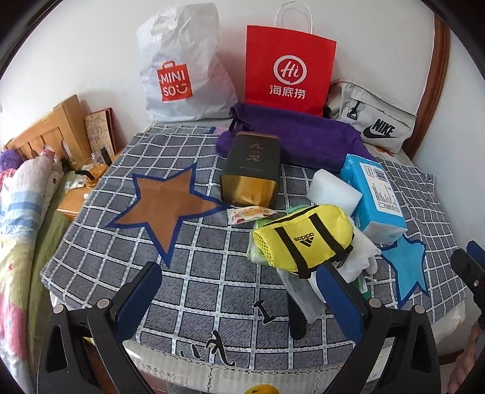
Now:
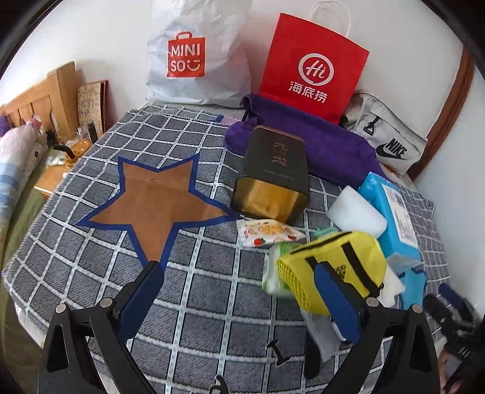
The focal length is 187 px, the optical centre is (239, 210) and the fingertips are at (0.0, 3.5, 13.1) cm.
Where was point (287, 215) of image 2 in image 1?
[268, 201]
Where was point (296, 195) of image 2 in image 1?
[273, 183]
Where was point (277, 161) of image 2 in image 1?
[251, 158]
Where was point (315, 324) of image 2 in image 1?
[291, 283]
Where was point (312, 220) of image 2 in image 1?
[293, 203]
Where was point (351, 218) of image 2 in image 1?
[324, 195]
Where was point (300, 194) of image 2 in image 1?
[274, 181]
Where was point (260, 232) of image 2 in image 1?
[243, 215]
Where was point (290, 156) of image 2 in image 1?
[263, 153]
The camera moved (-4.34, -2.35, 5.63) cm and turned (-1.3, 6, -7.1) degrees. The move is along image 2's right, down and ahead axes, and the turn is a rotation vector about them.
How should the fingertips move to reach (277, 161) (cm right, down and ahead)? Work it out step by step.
In image 1: (251, 158)
Lens distortion: small
With the camera's turn undone = (251, 158) rotated by (1.3, -6, 7.1) degrees = (238, 154)
Disparity in x = 238 - 277 = -39 px
Pixels from centre = 238 - 239 = -1 px
Depth = (focal length · move right - pixels from centre · move ahead) / disparity = (187 · (-4.34) - (-1) · 5.63) / (-39) = (-811.58 - (-5.63)) / (-39) = -805.95 / (-39) = 20.7 cm
Right of the camera ≈ 4.3 cm
Down from the camera ≈ -5.7 cm
From the fingertips = (right, down, depth) - fingertips = (4.3, -5.7, 20.7) - (0.0, 3.5, 13.1) = (4.3, -9.2, 7.6) cm
Between the fingers? no
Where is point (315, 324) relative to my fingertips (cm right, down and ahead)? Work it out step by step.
In image 1: (291, 283)
Lens distortion: too large to triangulate
Depth by eye ≈ 14.4 cm
Right of the camera ≈ 7.3 cm
Down from the camera ≈ 10.9 cm
From the fingertips = (right, down, depth) - fingertips = (7.3, 10.9, 14.4) - (0.0, 3.5, 13.1) = (7.3, 7.4, 1.3) cm
Between the fingers? no
